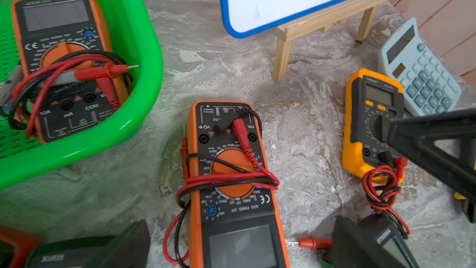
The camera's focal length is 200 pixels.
Starting at the orange-cased black-faced multimeter at pixel [374, 93] in the picture, which horizontal direction leads away from the orange multimeter at pixel [237, 241], right or left? Answer: Right
Which way should the gripper move sideways to bump into the orange-cased black-faced multimeter at pixel [374, 93], right or left, from the camera's view? Answer: Right
If the camera moved only as far as the orange-cased black-faced multimeter at pixel [374, 93] is away, would it still fall short of the orange multimeter at pixel [237, 241]? Answer: No
